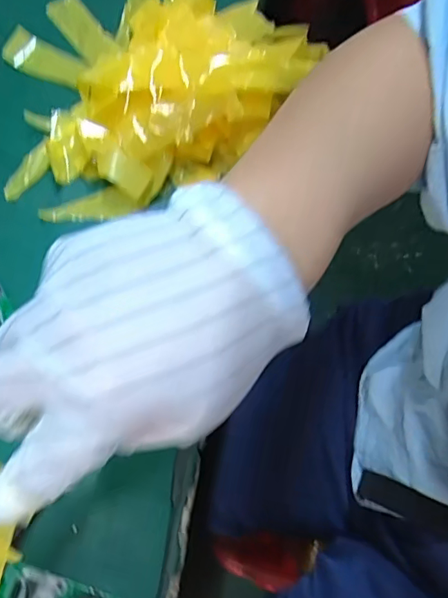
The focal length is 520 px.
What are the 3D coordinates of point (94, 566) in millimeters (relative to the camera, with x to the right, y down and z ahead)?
(-85, 176, 314)

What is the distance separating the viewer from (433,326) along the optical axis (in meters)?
0.337

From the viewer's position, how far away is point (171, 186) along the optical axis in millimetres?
421

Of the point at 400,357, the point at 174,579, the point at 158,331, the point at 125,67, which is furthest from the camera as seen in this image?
the point at 400,357

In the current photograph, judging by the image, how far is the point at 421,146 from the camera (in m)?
0.281

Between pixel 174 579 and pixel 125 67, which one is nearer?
pixel 174 579

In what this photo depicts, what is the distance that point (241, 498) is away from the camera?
516 mm

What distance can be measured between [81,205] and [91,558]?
10.10 inches

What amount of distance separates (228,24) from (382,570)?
45.7 centimetres

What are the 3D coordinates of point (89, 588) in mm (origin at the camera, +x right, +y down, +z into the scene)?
(-87, 188, 308)

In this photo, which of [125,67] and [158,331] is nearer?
[158,331]

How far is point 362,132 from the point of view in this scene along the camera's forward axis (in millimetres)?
277

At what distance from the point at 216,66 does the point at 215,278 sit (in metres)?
0.238

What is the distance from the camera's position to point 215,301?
17.3 cm

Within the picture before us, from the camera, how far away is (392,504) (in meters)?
0.399

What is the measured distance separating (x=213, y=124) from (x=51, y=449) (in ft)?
0.909

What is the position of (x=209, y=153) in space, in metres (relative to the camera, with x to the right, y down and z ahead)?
(-0.013, -0.107, 0.410)

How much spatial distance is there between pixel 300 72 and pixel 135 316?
27.1 cm

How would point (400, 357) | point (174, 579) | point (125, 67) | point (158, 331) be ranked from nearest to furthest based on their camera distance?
point (158, 331) → point (174, 579) → point (125, 67) → point (400, 357)

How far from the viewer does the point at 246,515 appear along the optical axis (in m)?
0.521

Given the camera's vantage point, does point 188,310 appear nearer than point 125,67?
Yes

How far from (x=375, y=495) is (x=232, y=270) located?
0.311m

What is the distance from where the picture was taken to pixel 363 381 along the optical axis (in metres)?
0.465
